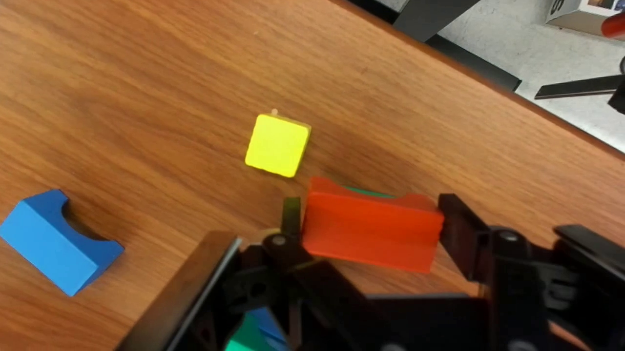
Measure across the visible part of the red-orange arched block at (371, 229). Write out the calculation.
True size: about 3.0 cm
Endpoints: (365, 263), (377, 197)
Apparent size = sqrt((377 - 365)^2 + (263 - 197)^2) = 67 px
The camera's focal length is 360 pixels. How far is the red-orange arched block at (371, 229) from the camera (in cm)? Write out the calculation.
Distance from the camera = focal length * true size / apparent size = 360 * 3.0 / 67 = 16.1 cm
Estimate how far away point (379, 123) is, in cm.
22.3
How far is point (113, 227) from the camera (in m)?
0.241
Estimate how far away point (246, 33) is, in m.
0.218
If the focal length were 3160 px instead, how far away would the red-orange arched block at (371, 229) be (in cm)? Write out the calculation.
Distance from the camera = focal length * true size / apparent size = 3160 * 3.0 / 67 = 141.5 cm
